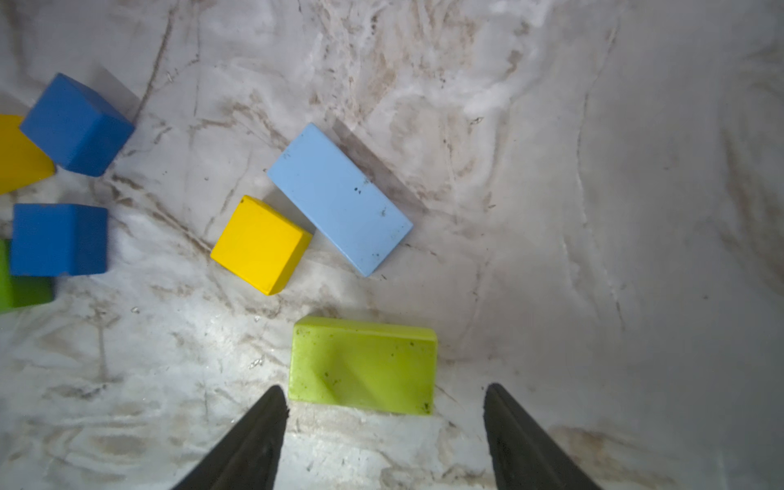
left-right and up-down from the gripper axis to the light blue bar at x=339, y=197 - 18mm to the left, then 51mm up
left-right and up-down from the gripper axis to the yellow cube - 52mm to the left, then 34mm up
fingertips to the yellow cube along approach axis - 43mm
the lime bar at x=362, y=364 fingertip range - 21mm
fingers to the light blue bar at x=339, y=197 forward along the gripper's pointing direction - 51mm
